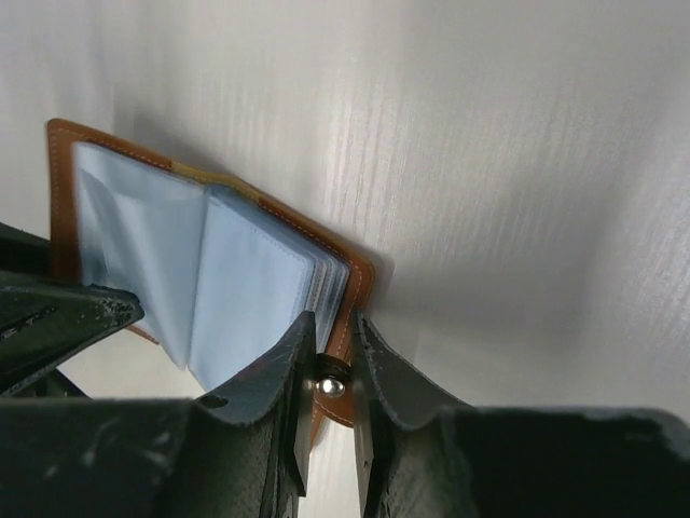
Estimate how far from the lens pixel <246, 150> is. I'd estimate 16.9 centimetres.
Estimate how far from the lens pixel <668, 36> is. I'd estimate 9.1 centimetres.
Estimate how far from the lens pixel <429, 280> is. I'd estimate 13.8 centimetres.
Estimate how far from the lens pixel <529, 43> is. I'd estimate 10.6 centimetres.
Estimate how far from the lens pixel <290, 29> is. I'd estimate 14.4 centimetres.
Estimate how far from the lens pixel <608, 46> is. I'd estimate 9.7 centimetres.
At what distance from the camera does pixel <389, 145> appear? Its depth is about 13.4 centimetres.
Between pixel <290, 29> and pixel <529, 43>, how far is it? The distance is about 7.9 centimetres.
